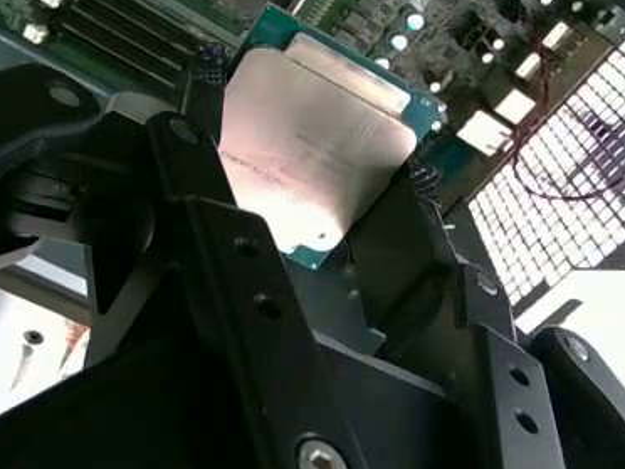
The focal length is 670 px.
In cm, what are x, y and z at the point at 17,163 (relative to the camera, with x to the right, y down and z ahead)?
(-4.2, -1.0, 9.1)

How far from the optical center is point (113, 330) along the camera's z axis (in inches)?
3.73

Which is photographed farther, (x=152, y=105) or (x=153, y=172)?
(x=152, y=105)

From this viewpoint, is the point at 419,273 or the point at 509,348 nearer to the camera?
the point at 509,348

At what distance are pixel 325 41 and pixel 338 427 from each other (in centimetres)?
8.8

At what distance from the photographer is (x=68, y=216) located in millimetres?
101

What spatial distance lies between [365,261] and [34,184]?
7.6 cm

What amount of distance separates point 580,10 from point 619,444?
0.27 meters

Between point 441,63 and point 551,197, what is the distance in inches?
3.66

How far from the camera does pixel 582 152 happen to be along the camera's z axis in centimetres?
28.5

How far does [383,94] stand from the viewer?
0.458 ft

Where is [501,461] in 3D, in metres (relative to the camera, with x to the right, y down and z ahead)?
(0.021, 0.025, 0.079)

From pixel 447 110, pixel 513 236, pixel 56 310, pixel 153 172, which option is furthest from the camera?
pixel 447 110

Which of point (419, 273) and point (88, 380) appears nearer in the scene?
point (88, 380)

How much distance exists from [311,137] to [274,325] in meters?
0.07

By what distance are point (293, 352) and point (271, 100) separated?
0.242 ft

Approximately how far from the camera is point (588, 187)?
0.27 m

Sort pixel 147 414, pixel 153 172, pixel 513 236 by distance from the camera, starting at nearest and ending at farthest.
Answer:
pixel 147 414
pixel 153 172
pixel 513 236

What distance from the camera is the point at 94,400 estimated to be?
0.217 ft

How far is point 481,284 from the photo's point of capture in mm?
123

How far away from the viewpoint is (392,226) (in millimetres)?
145

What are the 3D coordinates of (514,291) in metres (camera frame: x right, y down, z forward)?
(0.080, 0.022, 0.275)

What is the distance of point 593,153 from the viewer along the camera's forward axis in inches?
10.96
